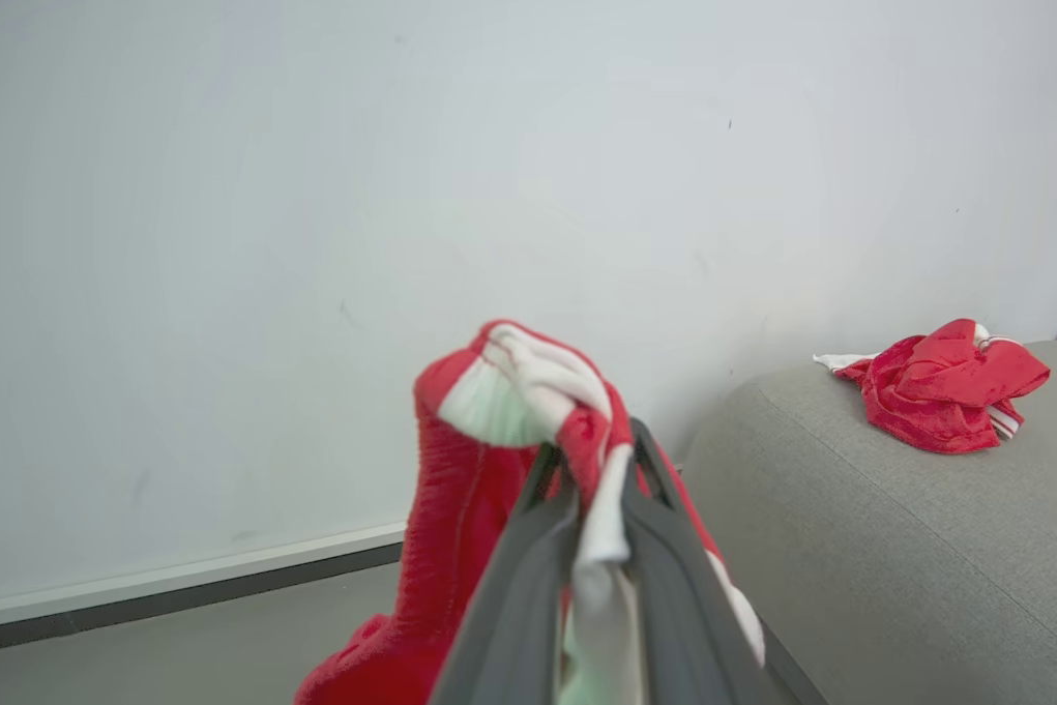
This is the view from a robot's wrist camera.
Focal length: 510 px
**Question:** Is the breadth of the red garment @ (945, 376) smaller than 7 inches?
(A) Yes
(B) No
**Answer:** (A)

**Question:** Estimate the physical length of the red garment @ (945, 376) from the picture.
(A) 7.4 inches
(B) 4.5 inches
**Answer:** (A)

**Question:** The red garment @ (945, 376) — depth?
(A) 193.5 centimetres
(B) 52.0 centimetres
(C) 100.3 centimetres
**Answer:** (B)

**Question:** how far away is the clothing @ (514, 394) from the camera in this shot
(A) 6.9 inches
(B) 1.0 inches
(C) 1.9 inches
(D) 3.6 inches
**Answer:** (D)

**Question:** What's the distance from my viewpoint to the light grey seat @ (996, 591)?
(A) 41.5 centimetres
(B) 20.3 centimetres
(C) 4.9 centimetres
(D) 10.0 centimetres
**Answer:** (A)

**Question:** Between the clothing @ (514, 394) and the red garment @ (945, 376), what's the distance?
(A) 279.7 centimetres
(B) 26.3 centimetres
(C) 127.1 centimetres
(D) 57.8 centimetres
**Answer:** (D)

